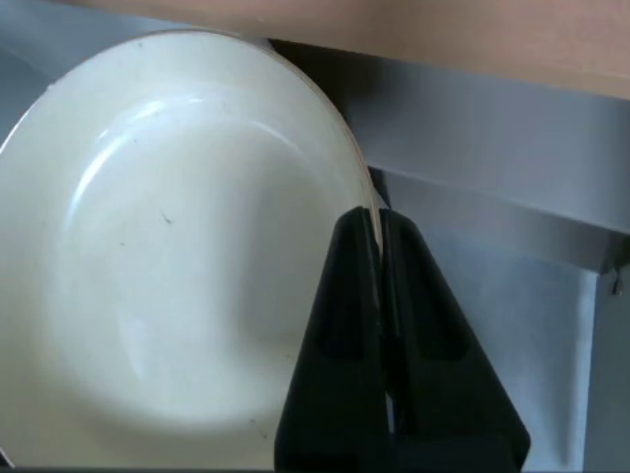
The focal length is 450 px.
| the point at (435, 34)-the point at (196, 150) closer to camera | point at (196, 150) |
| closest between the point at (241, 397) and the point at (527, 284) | point at (241, 397) |
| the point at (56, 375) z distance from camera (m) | 0.169 |
